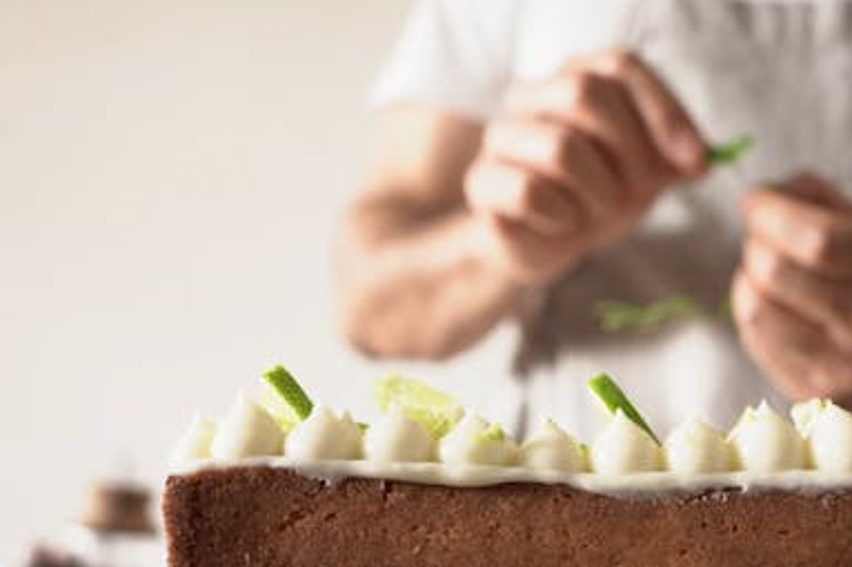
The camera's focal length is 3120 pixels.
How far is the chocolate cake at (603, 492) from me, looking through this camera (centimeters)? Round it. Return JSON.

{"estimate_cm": 85}

